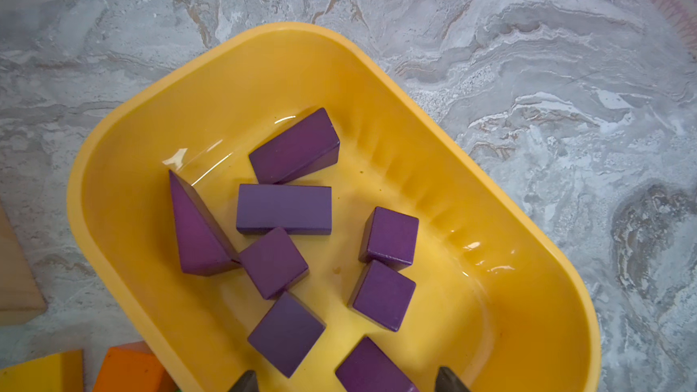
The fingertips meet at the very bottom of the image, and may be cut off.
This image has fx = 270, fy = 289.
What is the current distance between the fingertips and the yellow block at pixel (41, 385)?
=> 166 millimetres
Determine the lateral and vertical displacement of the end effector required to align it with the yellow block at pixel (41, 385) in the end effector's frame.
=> left 158 millimetres; down 43 millimetres
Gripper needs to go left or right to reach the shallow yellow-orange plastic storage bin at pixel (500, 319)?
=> right
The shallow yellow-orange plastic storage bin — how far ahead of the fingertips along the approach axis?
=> 73 millimetres
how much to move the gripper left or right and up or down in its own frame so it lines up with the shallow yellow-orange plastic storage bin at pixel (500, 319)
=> right 101 millimetres; down 45 millimetres
